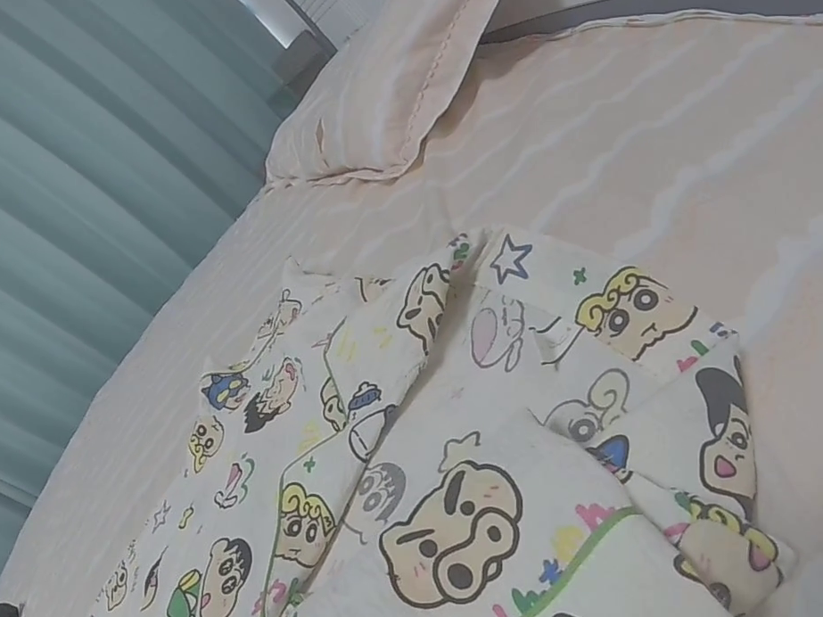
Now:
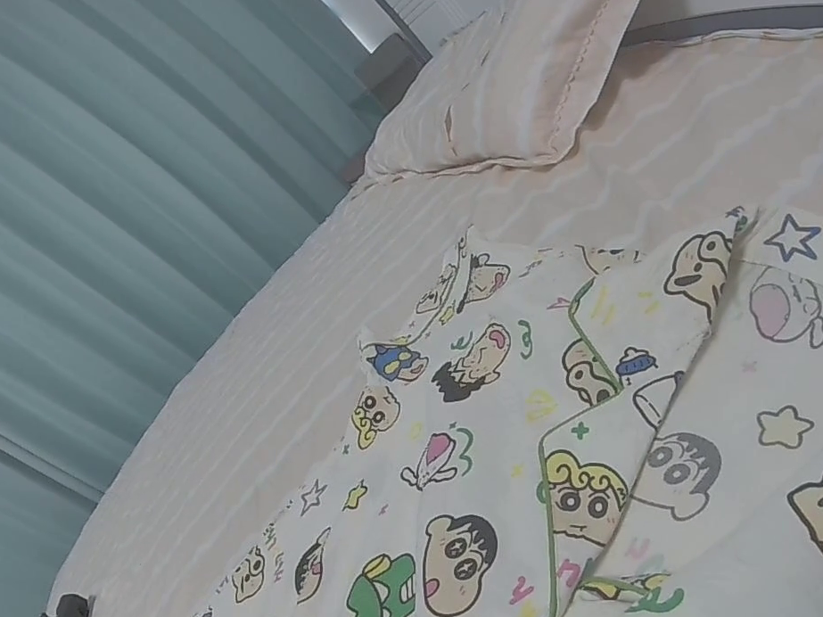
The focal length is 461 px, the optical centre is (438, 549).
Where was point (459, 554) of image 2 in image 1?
[227, 572]
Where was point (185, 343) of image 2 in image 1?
[113, 352]
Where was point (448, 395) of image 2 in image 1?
[249, 426]
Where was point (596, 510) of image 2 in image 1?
[310, 535]
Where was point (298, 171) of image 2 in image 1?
[218, 174]
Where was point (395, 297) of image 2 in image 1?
[252, 317]
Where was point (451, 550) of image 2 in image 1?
[223, 569]
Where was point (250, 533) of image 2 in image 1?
[122, 548]
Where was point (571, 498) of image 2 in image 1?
[296, 525]
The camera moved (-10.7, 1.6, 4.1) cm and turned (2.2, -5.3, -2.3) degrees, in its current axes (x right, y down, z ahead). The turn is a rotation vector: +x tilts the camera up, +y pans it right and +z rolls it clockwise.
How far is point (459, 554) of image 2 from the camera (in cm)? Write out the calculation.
In image 1: (227, 572)
Lens distortion: too large to triangulate
Estimated depth ≈ 21.7 cm
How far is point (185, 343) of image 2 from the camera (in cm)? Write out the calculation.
In image 1: (113, 352)
Lens distortion: too large to triangulate
Estimated depth ≈ 131.1 cm
